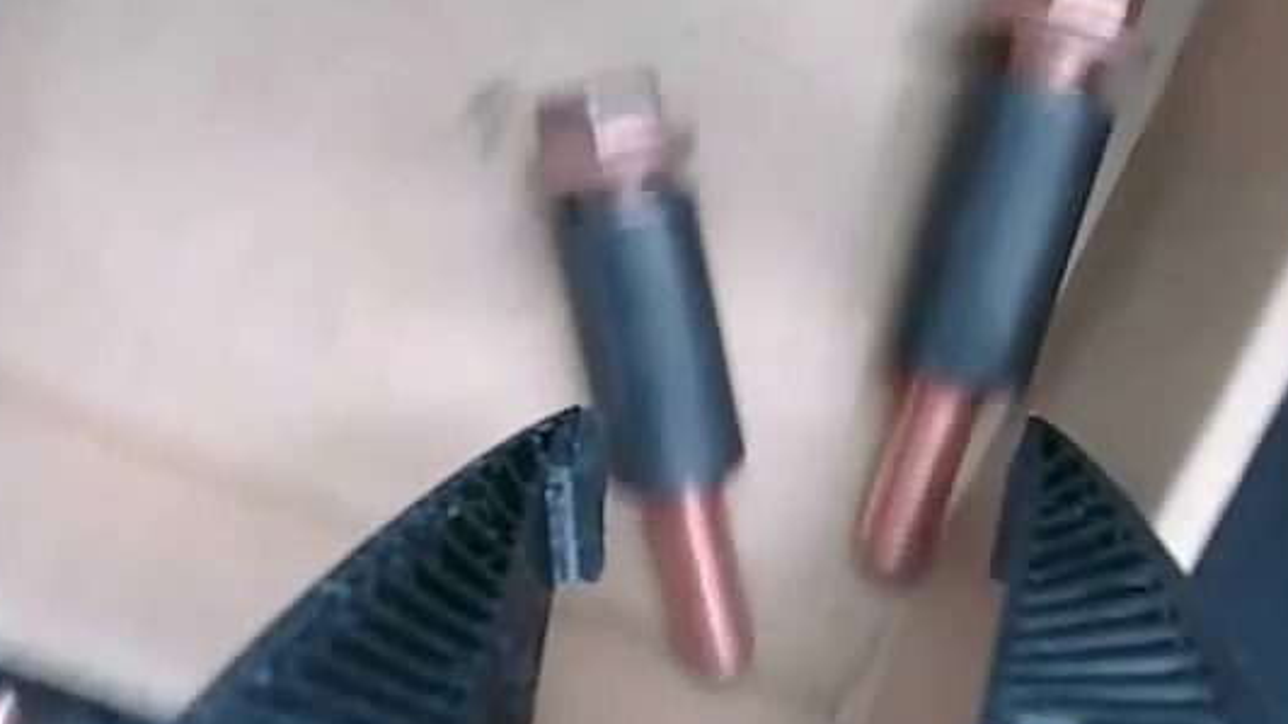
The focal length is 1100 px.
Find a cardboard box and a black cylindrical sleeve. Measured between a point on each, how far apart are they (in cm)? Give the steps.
Cardboard box: pixel (221, 277), depth ~ 15.4 cm
Black cylindrical sleeve: pixel (630, 250), depth ~ 13.8 cm
Difference in the image plane ~ 5.8 cm
Depth difference = 15.4 - 13.8 = 1.6 cm
Total distance = sqrt(difference in the image plane**2 + depth difference**2) = sqrt(5.8**2 + 1.6**2) = 6.0 cm
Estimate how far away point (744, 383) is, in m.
0.156
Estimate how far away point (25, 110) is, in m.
0.151
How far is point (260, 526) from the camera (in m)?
0.149
